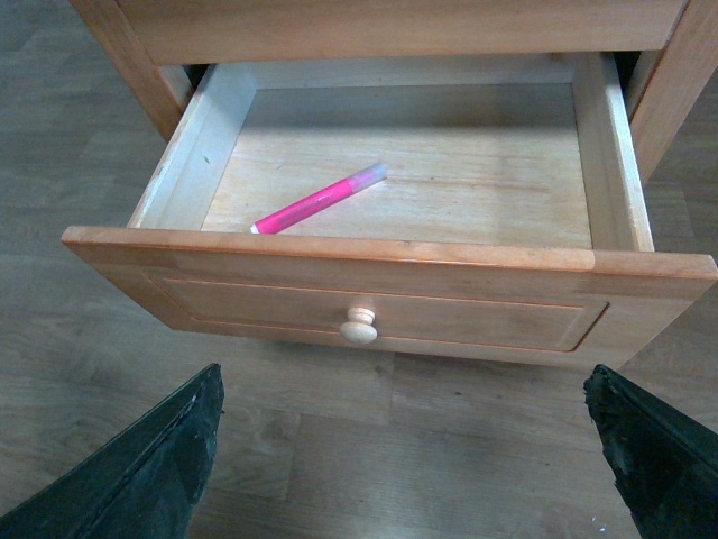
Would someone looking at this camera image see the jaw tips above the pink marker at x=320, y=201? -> No.
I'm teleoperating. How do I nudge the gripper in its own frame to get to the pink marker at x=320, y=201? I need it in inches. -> The hand-frame displacement from the fingertips to the pink marker at x=320, y=201 is 1.7 in left, 2.7 in down and 11.4 in forward.
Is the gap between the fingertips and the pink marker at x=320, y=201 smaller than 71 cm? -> yes
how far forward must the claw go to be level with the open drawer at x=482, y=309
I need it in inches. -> 5.7 in forward.
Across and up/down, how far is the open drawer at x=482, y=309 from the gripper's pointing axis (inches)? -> Aligning the claw with the open drawer at x=482, y=309 in gripper coordinates takes 2.6 in right and 3.2 in down.
